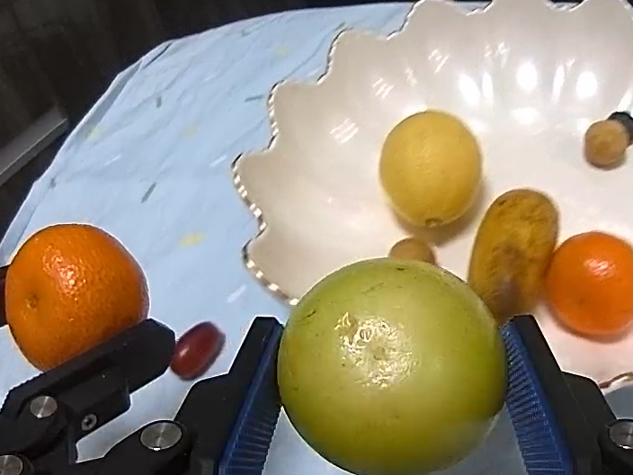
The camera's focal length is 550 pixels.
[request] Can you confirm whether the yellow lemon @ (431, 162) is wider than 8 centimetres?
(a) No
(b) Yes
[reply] a
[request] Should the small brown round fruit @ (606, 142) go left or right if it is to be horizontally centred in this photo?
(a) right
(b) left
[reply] b
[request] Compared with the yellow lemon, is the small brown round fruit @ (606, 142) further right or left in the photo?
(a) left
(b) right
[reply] b
